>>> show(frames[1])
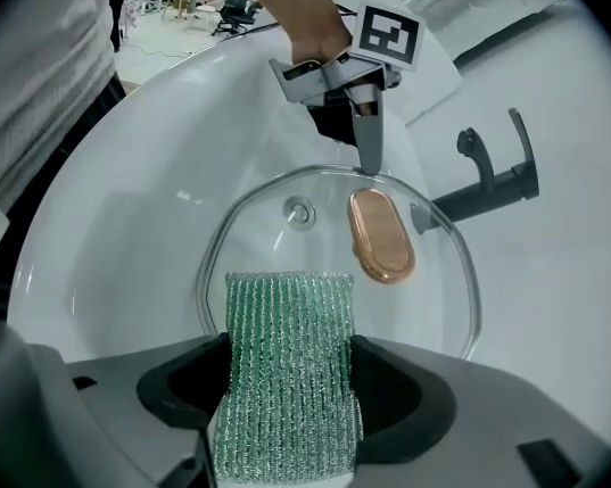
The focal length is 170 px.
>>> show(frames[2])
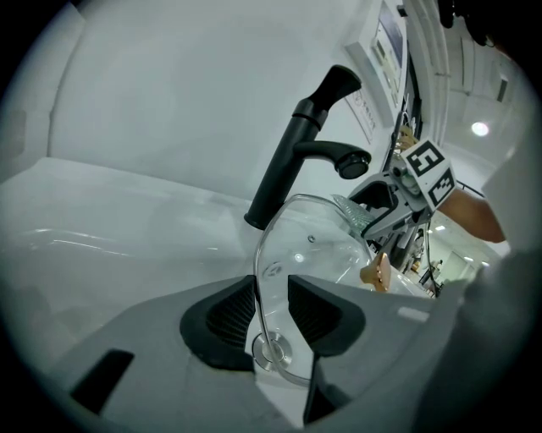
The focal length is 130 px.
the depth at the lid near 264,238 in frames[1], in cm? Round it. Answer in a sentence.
From the look of it, the lid near 264,238 in frames[1] is 24 centimetres from the camera.
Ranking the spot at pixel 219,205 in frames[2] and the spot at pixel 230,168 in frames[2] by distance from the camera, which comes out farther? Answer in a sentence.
For the spot at pixel 219,205 in frames[2] versus the spot at pixel 230,168 in frames[2], the deeper object is the spot at pixel 230,168 in frames[2].
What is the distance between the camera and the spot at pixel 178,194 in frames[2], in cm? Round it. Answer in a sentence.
The camera sees the spot at pixel 178,194 in frames[2] at a depth of 14 centimetres.
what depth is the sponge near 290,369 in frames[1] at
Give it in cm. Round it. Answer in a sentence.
The depth at the sponge near 290,369 in frames[1] is 8 centimetres.
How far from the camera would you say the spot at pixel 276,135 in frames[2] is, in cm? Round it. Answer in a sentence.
The z-distance from the camera to the spot at pixel 276,135 in frames[2] is 23 centimetres.
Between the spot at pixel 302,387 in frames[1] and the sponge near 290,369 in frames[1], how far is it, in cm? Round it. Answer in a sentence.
The distance separating the sponge near 290,369 in frames[1] and the spot at pixel 302,387 in frames[1] is roughly 1 centimetre.
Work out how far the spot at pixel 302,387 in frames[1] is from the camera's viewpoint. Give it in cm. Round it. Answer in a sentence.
The z-distance from the camera to the spot at pixel 302,387 in frames[1] is 7 centimetres.
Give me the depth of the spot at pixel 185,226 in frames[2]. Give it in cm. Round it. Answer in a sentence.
Relative to the camera, the spot at pixel 185,226 in frames[2] sits at a depth of 12 centimetres.
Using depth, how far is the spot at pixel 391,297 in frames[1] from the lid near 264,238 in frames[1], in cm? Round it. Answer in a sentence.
A string stretched from the spot at pixel 391,297 in frames[1] to the lid near 264,238 in frames[1] would measure 20 centimetres.
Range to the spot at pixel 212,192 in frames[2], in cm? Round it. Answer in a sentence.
The range from the camera to the spot at pixel 212,192 in frames[2] is 18 centimetres.
